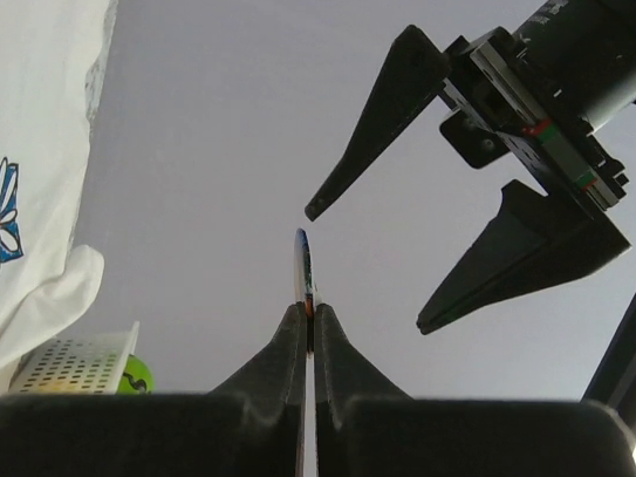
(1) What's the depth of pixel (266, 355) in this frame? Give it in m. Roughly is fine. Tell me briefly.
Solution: 0.10 meters, roughly.
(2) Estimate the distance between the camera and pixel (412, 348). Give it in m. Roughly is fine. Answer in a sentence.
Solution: It's 0.81 meters away.
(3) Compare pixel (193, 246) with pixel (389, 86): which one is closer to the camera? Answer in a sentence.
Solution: Pixel (389, 86) is nearer.
